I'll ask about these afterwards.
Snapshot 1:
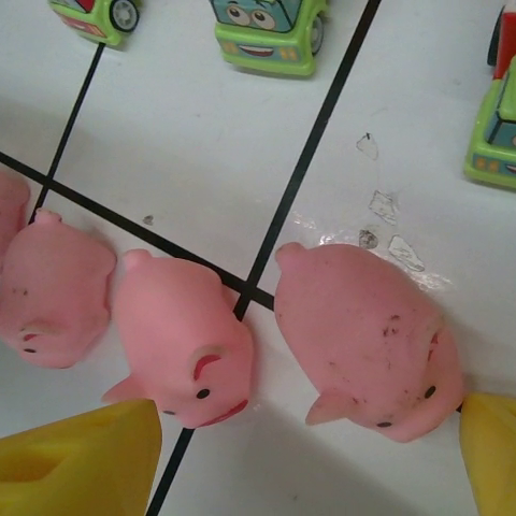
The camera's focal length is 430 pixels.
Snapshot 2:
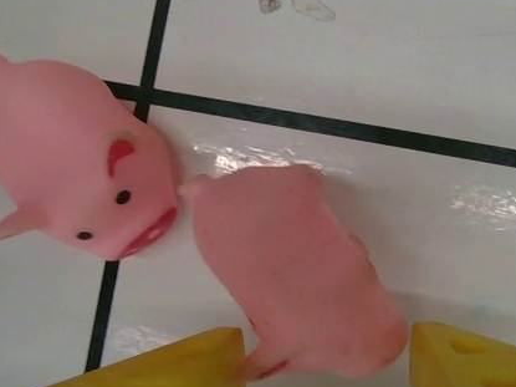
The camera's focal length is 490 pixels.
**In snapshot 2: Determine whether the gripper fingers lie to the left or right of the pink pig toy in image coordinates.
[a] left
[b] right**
b

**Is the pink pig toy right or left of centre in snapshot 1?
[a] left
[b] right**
b

